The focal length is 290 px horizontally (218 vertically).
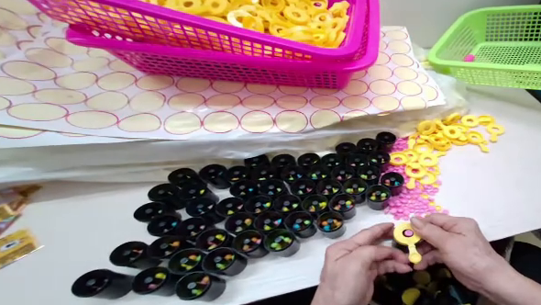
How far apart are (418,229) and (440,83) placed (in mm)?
322

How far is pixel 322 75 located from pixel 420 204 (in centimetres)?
26.2

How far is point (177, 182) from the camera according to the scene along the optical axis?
0.451 m

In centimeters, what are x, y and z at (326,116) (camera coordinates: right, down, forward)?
(7.2, -6.6, 40.1)

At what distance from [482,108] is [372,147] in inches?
10.13

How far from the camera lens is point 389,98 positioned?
0.402 metres

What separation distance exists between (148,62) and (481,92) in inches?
20.62

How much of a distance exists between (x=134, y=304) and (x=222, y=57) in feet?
1.190

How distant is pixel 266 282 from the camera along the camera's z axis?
360 mm

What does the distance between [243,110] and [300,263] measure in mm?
261

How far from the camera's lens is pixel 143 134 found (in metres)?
0.443

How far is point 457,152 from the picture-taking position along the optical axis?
0.397m

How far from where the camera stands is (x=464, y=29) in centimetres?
51.7

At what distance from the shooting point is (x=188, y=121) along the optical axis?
44.2 centimetres

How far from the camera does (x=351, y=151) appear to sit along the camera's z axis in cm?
41.1

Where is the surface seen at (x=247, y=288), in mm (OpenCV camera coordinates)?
(-20, 197, 362)

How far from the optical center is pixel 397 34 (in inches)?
19.20

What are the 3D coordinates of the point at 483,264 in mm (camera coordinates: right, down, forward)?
(182, 138, 218)
